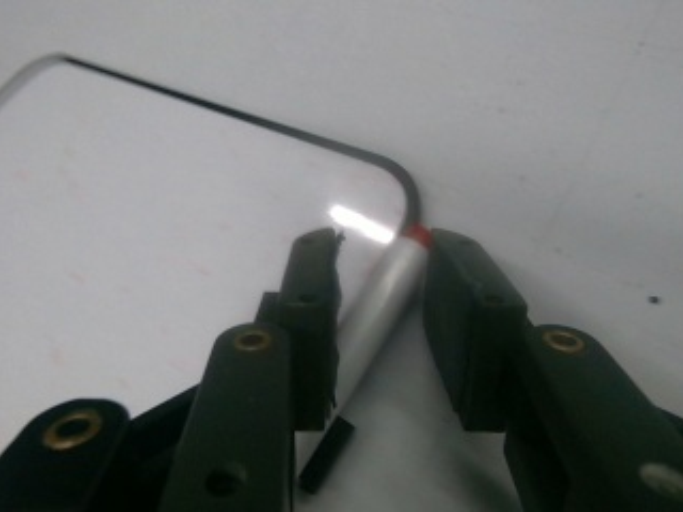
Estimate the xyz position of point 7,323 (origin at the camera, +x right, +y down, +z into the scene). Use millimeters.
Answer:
(-105, 21, 145)

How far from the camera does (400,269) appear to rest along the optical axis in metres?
0.117

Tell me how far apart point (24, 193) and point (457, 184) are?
0.520 feet

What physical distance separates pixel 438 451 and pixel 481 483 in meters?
0.010

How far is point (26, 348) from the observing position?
0.138 metres

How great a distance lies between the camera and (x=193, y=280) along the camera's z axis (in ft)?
0.435

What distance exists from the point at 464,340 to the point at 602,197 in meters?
0.064

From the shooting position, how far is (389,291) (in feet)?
0.376

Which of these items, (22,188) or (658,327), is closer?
(658,327)

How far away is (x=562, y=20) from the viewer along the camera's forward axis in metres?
0.143

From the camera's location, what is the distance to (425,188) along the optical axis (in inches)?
5.06

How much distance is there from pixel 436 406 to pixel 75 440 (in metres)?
0.071

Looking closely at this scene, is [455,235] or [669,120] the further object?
[669,120]

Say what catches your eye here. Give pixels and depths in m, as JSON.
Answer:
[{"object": "silver marker", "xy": [376, 306], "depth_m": 0.113}]

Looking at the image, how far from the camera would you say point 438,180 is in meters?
0.129

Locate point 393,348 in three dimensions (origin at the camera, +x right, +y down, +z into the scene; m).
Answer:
(0.013, 0.022, 0.111)

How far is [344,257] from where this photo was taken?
0.404ft
